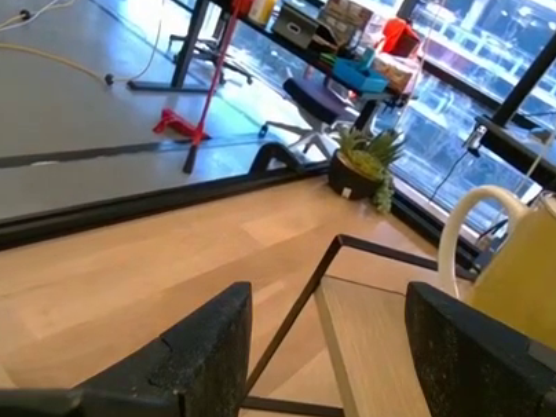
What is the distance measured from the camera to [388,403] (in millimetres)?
229

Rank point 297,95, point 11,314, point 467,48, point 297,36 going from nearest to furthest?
1. point 11,314
2. point 297,36
3. point 297,95
4. point 467,48

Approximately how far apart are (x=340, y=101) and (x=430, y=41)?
1010mm

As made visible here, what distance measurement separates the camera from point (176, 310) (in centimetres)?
41.0

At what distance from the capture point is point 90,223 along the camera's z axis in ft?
1.46

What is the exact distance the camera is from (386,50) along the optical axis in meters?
2.53

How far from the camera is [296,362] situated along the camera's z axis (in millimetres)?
421

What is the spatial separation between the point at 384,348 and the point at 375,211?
0.54m

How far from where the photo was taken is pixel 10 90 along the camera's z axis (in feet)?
7.41

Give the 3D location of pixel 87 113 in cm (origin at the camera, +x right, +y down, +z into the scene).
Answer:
(-101.2, -50.4, 239.4)

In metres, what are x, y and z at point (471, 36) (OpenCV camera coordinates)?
(1.346, -1.195, 3.087)

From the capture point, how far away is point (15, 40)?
2.72m

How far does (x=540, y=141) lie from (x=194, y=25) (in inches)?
92.91

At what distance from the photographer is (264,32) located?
2.18m

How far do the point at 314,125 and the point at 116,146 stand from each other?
124.8 cm

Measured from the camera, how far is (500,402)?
0.214ft

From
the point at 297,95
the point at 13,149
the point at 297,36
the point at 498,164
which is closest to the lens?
the point at 498,164

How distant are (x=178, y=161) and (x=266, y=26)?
32.04 inches

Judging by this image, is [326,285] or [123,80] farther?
[123,80]

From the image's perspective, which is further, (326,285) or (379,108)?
(379,108)

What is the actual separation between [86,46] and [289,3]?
1628 millimetres

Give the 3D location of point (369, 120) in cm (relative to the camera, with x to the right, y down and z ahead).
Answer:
(48.3, -46.3, 235.2)
